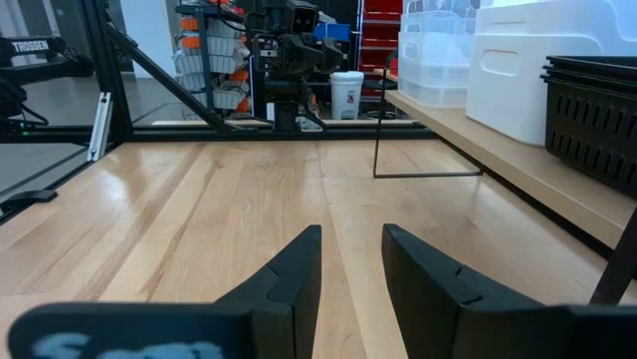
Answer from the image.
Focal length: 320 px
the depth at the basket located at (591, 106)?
Approx. 19.6 cm.
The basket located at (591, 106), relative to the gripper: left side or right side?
Right.
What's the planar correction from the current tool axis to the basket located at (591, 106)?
Right: 15.6 cm / up: 3.1 cm.
